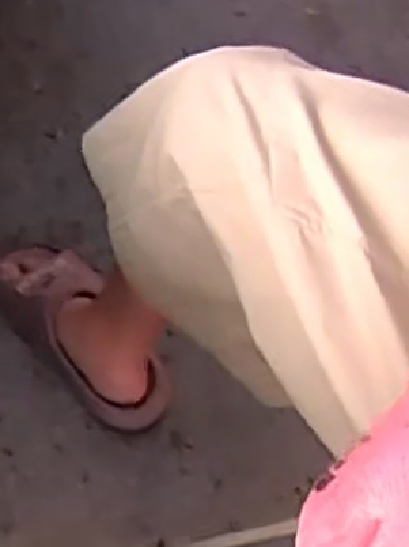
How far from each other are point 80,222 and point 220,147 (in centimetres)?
52.3

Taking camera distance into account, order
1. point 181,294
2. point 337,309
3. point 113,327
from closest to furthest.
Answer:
point 337,309
point 181,294
point 113,327

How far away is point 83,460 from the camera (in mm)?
967

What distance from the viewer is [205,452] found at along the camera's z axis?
3.240ft

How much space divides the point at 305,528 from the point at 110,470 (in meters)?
0.656

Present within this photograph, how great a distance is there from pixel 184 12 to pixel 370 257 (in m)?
0.761

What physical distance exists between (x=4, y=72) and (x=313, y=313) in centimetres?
75.9

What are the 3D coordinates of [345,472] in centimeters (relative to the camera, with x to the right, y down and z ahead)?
(5.0, 7.0, 33.4)

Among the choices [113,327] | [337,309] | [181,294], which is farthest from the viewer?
[113,327]

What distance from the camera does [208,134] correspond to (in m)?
0.615

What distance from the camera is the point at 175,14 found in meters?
1.220

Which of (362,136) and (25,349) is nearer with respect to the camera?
(362,136)

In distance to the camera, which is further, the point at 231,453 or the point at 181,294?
the point at 231,453

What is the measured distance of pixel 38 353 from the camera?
3.249ft

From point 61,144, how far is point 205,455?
402 mm

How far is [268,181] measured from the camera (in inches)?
22.65

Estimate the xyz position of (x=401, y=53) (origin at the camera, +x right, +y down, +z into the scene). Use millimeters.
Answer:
(262, -291, 1215)

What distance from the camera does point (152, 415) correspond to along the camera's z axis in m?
0.970

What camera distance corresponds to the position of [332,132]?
22.62 inches

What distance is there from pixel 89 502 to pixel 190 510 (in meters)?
0.103

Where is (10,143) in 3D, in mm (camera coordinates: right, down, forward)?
(-234, -157, 1129)

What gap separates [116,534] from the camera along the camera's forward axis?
3.077 ft
